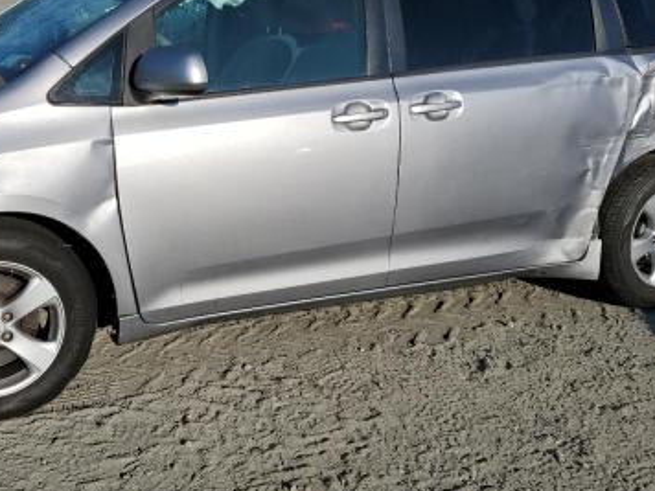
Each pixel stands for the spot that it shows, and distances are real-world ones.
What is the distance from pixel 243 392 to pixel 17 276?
101cm

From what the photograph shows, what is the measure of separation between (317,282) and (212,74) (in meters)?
0.94

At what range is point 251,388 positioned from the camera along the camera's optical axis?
3864 millimetres

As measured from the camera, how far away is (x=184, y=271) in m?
3.63

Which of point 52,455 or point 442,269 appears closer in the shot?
point 52,455

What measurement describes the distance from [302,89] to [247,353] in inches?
47.1

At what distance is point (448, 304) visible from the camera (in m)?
4.85

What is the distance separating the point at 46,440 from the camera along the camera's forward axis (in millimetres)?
3409

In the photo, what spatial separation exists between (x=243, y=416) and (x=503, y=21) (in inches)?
81.1

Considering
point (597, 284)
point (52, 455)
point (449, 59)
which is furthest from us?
point (597, 284)

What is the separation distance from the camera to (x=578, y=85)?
4.29 m

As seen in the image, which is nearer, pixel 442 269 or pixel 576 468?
pixel 576 468

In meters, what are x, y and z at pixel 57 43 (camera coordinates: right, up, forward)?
(-1.03, 0.77, 3.54)

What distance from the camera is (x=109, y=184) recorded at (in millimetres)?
3425

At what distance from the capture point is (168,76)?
3.35 metres

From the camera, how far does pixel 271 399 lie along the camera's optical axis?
12.4 ft

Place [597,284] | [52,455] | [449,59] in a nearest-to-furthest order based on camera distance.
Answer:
[52,455] < [449,59] < [597,284]

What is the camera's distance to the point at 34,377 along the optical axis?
3512mm

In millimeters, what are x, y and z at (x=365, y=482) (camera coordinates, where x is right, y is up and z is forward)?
(121, -789, 3252)

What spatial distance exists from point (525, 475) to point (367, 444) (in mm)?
548

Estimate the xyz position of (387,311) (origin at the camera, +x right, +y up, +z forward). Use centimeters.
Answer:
(29, -32, 472)

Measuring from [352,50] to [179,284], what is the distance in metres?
1.18
